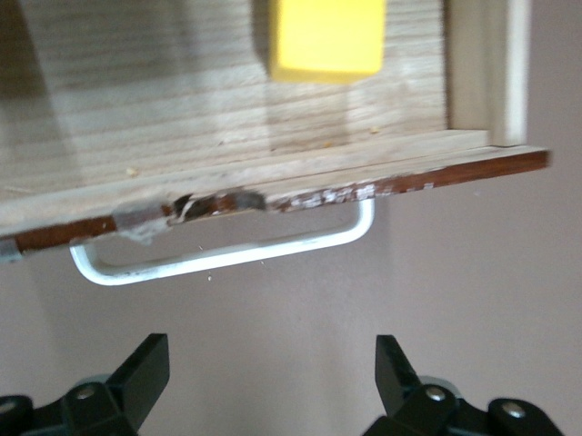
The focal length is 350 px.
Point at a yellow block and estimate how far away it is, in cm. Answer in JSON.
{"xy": [326, 41], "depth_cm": 19.0}
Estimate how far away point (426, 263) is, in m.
0.387
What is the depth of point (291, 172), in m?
0.183
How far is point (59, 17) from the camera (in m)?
0.198
